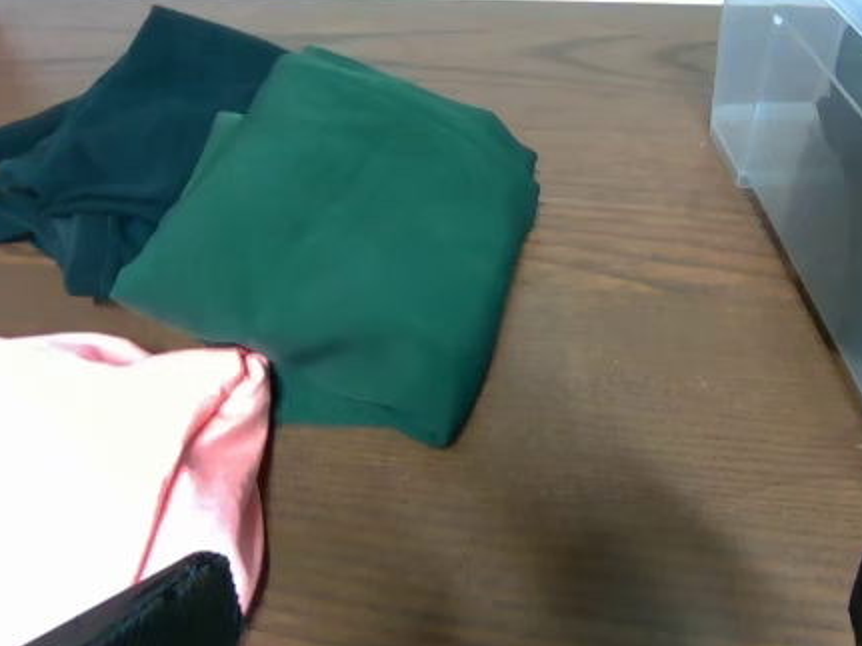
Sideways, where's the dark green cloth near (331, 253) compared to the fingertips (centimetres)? 7.2 centimetres to the left
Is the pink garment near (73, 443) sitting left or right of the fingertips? Left
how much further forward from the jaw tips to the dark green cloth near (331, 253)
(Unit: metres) 0.160 metres
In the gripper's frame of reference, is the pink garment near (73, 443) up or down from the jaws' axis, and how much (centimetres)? 4.1 centimetres down
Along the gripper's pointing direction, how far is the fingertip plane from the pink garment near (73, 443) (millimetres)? 97 millimetres
